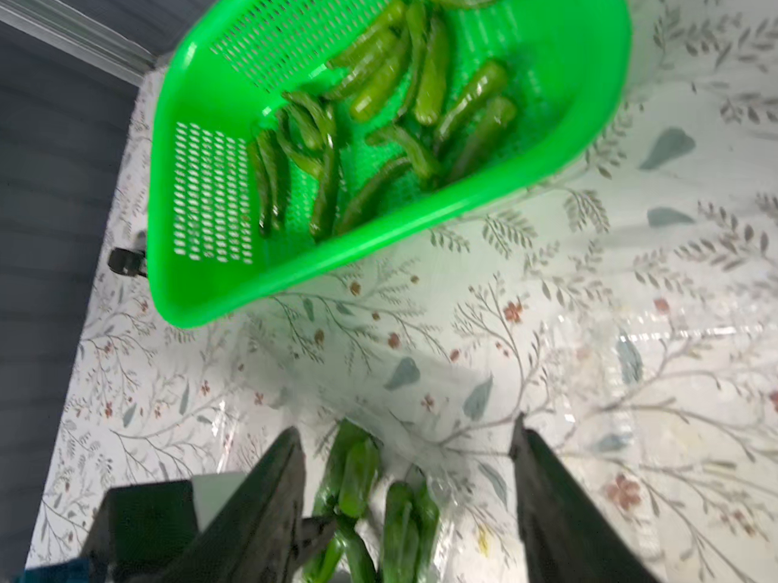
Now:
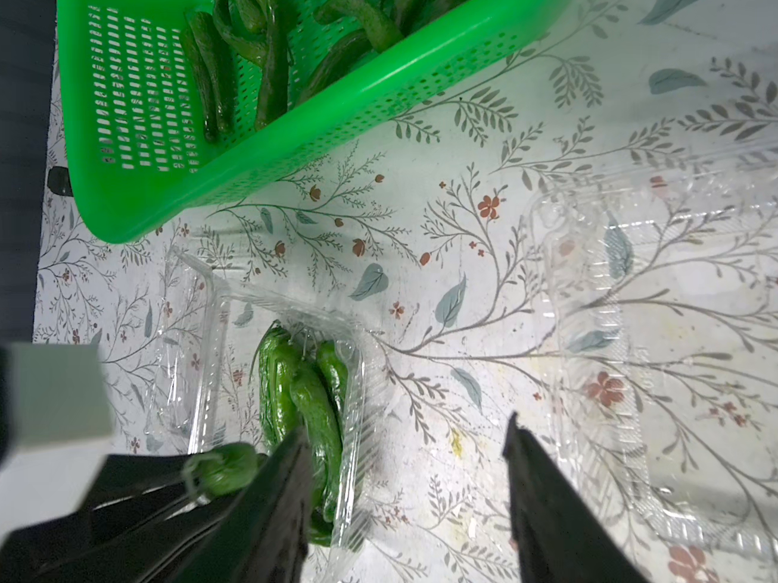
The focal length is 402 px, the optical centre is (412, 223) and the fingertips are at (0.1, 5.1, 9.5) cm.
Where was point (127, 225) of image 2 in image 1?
[194, 313]
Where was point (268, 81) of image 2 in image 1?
[323, 193]
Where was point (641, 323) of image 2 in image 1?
[653, 429]
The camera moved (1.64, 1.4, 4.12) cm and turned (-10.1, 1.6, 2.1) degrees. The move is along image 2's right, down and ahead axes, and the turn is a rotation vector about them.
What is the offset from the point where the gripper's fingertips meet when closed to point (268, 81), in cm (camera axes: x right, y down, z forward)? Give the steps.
In image 1: (323, 193)
Lens distortion: small, but non-square pixels can throw off triangulation
Depth: about 29.0 cm
Right of the camera: about -10.4 cm
Down from the camera: about -9.5 cm
From the fingertips = (right, down, depth) - fingertips = (-10.4, -9.5, 29.0) - (0.1, 5.1, 9.5) = (-10.5, -14.6, 19.5) cm
Between the fingers? no
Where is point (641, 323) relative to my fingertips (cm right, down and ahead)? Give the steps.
In image 1: (653, 429)
Lens distortion: small, but non-square pixels can throw off triangulation
Depth: about 19.6 cm
Right of the camera: about 11.2 cm
Down from the camera: about 4.6 cm
From the fingertips = (right, down, depth) - fingertips = (11.2, 4.6, 19.6) - (0.1, 5.1, 9.5) = (11.1, -0.5, 10.1) cm
Between the fingers? no
